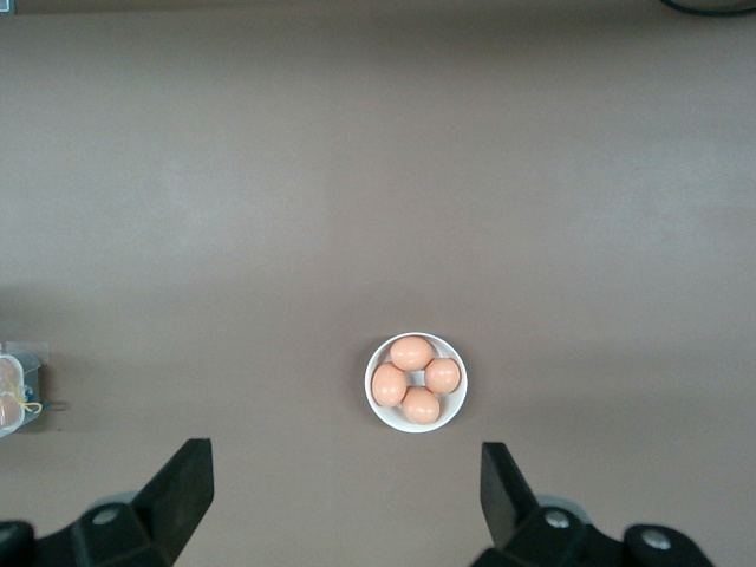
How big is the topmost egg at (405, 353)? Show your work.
True size ≈ 5.0 cm
Opposite edges: (390, 353), (432, 353)
Size in the image = 432 - 390 = 42 px
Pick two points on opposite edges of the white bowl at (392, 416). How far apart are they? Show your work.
True size ≈ 12.0 cm
Opposite edges: (365, 382), (467, 382)
Size in the image = 467 - 365 = 102 px
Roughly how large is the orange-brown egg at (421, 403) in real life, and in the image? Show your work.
True size ≈ 4.2 cm
Opposite edges: (421, 386), (421, 423)
Size in the image = 423 - 386 = 37 px
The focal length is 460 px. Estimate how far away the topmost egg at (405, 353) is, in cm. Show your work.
Distance = focal length · true size / size in the image = 460 · 5.0 / 42 = 54.8 cm
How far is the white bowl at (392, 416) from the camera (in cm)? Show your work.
Distance = focal length · true size / size in the image = 460 · 12.0 / 102 = 54.1 cm
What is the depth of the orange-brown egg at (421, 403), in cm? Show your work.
Distance = focal length · true size / size in the image = 460 · 4.2 / 37 = 52.2 cm
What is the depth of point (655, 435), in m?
0.570
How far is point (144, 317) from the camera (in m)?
0.591
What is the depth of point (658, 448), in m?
0.571
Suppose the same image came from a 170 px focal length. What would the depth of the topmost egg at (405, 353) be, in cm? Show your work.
Distance = focal length · true size / size in the image = 170 · 5.0 / 42 = 20.2 cm
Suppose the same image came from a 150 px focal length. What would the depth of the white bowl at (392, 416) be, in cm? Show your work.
Distance = focal length · true size / size in the image = 150 · 12.0 / 102 = 17.6 cm
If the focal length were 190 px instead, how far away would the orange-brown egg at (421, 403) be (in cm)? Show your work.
Distance = focal length · true size / size in the image = 190 · 4.2 / 37 = 21.6 cm
